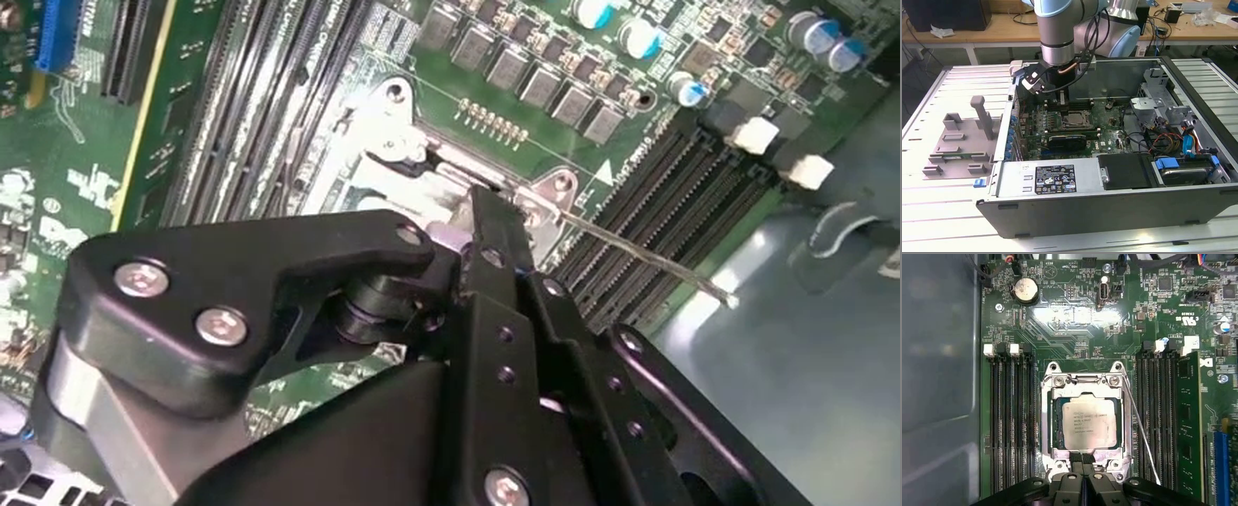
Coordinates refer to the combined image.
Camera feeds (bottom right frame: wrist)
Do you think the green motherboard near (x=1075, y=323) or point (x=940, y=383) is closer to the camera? point (x=940, y=383)
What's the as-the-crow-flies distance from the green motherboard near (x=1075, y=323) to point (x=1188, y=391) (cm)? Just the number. 10.9
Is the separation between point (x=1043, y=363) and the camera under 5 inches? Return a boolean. false
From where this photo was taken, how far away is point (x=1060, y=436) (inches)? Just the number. 6.9
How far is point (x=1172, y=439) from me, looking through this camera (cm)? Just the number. 17.9
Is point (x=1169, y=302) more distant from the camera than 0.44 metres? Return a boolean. false
